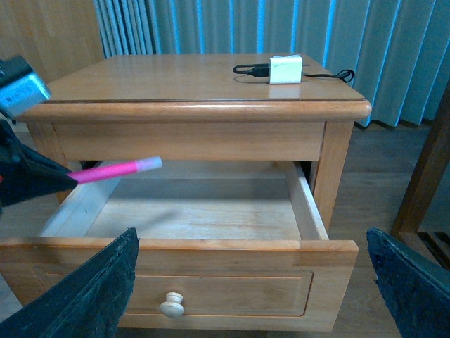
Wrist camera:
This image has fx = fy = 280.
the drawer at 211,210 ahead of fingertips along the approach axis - 30.2 cm
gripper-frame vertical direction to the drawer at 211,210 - Down
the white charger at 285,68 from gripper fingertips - 37.1 cm
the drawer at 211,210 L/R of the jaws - Left
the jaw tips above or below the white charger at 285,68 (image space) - Below
